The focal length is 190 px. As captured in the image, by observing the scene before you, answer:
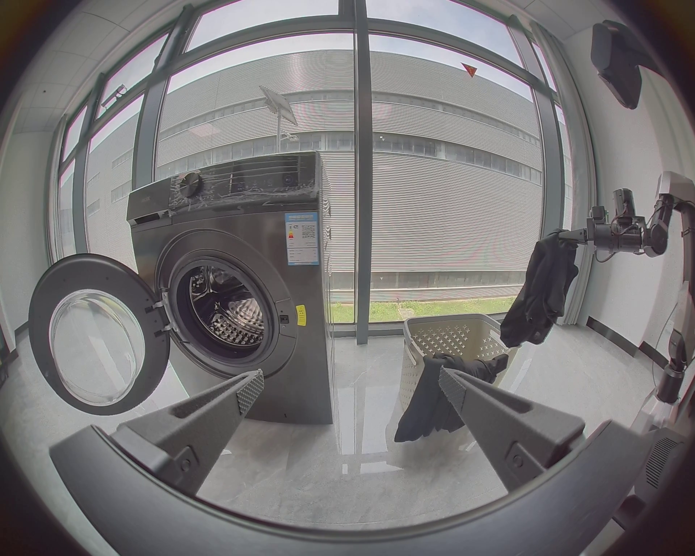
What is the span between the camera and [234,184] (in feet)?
1.101

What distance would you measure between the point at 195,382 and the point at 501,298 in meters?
1.919

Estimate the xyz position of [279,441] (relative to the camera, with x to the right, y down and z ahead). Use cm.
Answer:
(-23.8, 57.6, 51.0)

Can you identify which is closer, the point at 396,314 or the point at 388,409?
the point at 388,409

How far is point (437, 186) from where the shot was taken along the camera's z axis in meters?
0.973

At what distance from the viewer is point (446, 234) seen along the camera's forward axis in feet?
3.475

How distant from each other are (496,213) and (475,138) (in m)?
0.510

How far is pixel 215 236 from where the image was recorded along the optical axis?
0.375m

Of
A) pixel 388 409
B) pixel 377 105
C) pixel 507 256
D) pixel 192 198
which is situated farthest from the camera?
pixel 507 256

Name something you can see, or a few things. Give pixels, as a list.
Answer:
- drum [220,311]

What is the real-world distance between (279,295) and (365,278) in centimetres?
59.7

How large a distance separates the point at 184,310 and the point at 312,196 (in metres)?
0.512

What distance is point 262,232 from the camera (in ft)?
1.225

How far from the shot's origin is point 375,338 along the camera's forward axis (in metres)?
1.144

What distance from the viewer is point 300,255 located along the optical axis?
0.392 meters

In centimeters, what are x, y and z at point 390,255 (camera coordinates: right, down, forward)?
(25.3, -13.3, 109.2)

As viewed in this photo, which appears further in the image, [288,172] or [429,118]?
[429,118]

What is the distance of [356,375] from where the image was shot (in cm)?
85.2
